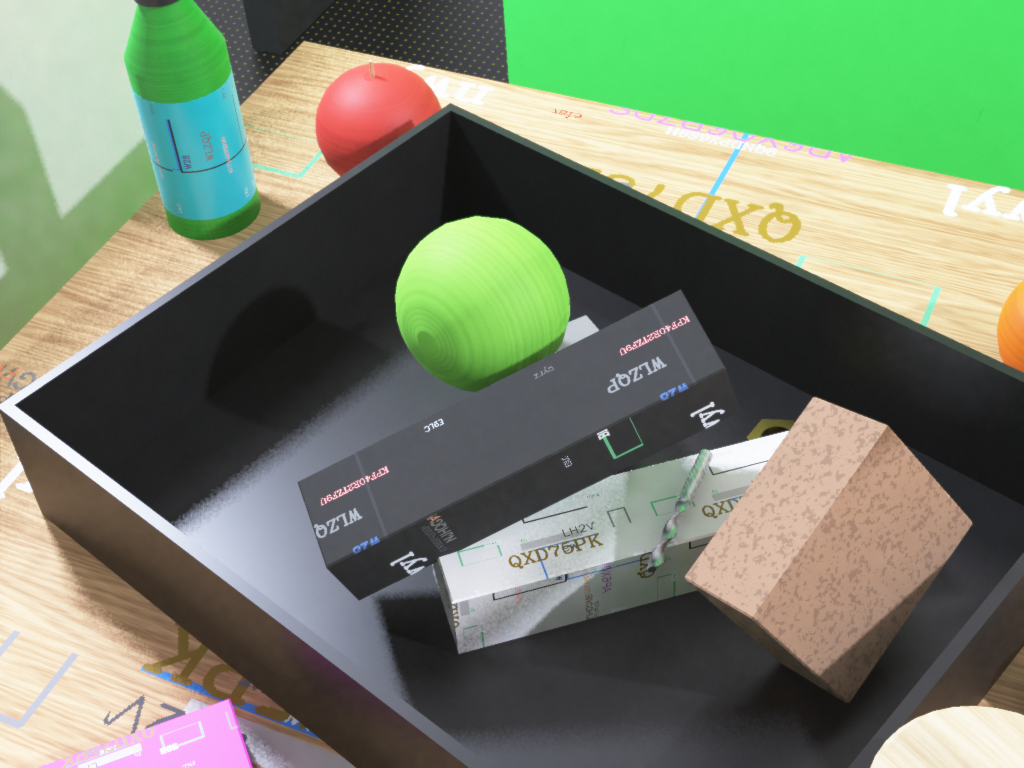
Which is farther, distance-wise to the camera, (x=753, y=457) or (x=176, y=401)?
(x=176, y=401)

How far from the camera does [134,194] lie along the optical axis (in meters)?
1.131

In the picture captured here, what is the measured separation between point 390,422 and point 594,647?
17.2 centimetres

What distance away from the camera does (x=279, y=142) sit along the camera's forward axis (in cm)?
95.9

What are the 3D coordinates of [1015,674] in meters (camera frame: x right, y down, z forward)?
(0.213, 0.123, 0.650)

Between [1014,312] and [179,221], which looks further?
[179,221]

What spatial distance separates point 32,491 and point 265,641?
0.199 metres

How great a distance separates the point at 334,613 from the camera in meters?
0.691

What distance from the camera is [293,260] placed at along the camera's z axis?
0.797m

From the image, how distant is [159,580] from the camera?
676 millimetres

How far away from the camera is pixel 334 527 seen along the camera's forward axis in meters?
0.644

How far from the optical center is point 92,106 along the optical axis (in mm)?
1060

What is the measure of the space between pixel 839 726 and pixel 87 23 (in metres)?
0.695

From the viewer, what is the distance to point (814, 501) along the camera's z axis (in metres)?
0.595

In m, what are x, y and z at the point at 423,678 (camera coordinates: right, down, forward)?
(-0.038, 0.127, 0.663)

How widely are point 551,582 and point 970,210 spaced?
14.75 inches

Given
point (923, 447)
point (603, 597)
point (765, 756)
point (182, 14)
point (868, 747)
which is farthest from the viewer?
point (182, 14)
